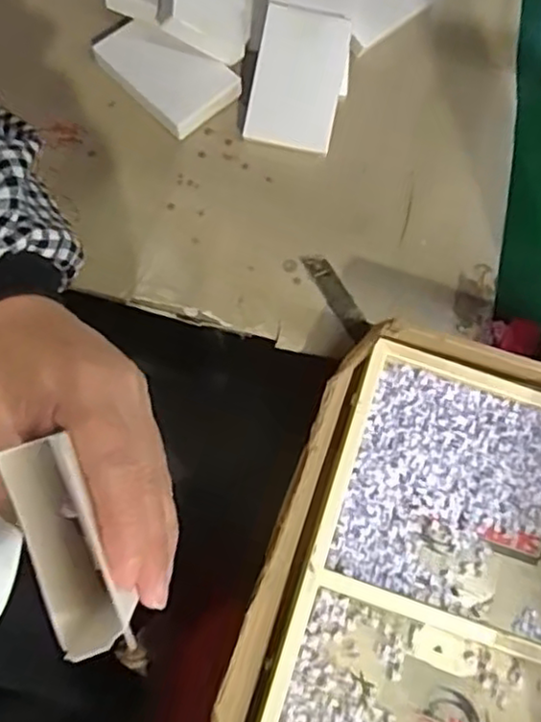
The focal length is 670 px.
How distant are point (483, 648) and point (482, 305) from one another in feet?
0.784

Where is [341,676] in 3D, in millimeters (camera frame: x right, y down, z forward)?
(46, 192, 442)

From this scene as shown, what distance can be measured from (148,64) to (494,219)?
0.322m

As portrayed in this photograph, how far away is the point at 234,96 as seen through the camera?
21.82 inches

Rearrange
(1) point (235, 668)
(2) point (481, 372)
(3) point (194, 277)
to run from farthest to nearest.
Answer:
(3) point (194, 277), (2) point (481, 372), (1) point (235, 668)

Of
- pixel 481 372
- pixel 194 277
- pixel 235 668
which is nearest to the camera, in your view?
pixel 235 668

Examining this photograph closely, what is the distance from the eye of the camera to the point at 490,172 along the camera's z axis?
552 mm

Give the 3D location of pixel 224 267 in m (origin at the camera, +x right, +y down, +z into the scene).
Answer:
(-0.034, -0.077, 0.523)

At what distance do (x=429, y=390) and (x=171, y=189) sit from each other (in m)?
0.261

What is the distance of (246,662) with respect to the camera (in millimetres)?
433

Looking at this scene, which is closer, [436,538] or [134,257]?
[436,538]

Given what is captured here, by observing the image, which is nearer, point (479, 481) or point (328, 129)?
point (479, 481)

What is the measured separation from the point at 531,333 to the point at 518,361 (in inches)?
2.66

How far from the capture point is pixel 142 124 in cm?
55.4

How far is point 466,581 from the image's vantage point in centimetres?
45.8

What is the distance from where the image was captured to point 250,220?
0.536 m

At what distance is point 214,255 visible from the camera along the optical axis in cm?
52.6

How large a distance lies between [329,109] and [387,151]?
65 mm

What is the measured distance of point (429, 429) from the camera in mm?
466

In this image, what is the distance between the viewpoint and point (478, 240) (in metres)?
0.533

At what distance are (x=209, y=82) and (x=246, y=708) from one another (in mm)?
461

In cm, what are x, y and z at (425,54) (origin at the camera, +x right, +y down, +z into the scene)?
(14.4, -28.5, 57.6)

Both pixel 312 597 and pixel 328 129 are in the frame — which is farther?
pixel 328 129
